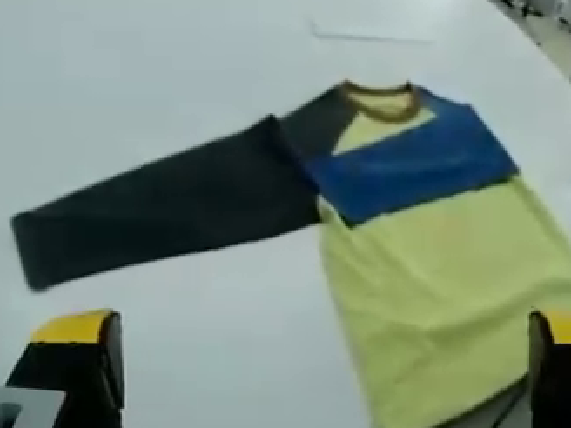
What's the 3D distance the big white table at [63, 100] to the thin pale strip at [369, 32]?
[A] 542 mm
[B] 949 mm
A
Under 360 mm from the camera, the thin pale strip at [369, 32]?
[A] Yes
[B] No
B
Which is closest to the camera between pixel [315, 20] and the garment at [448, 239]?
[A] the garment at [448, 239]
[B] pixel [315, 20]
A
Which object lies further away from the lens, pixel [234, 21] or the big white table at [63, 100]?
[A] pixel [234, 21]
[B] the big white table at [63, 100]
A
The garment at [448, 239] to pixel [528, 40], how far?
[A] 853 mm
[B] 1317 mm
A
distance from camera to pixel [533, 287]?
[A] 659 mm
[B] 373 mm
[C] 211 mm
B
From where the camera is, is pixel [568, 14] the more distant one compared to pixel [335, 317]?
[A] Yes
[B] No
A
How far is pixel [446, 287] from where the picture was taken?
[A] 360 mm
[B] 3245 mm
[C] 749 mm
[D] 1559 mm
A
